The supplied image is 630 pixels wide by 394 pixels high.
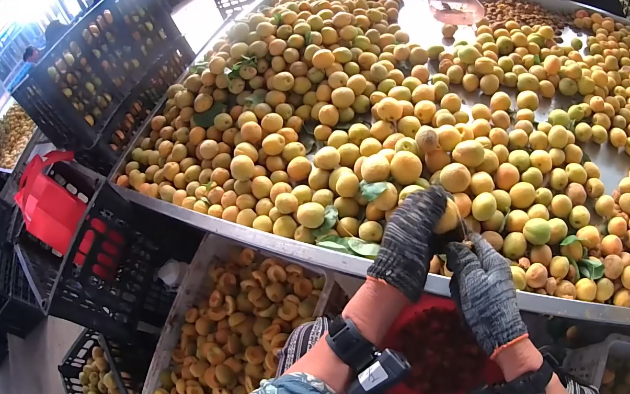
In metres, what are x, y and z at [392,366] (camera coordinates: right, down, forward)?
(0.071, 0.169, 0.282)

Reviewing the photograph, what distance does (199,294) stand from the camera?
75.3cm

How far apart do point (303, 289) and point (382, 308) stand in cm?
38.6

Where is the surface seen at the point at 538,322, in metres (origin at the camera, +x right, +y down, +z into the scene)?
(0.581, 0.340, 0.656)

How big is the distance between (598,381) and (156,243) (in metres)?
1.138

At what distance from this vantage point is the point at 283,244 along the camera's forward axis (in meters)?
0.494

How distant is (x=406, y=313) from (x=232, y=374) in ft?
1.482

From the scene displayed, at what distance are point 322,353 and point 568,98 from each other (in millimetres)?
745

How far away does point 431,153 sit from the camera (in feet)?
1.690

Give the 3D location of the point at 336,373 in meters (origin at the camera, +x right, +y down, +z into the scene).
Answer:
(0.015, 0.183, 0.299)

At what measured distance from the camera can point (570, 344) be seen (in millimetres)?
590

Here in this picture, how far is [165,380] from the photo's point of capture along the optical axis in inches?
25.72

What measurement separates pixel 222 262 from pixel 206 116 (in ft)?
1.202

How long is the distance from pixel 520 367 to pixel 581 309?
16.9cm

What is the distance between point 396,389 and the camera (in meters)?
0.594

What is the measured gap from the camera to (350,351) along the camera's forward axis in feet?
0.989

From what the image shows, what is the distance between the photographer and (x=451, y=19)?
786mm

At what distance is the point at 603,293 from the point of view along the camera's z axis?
320mm
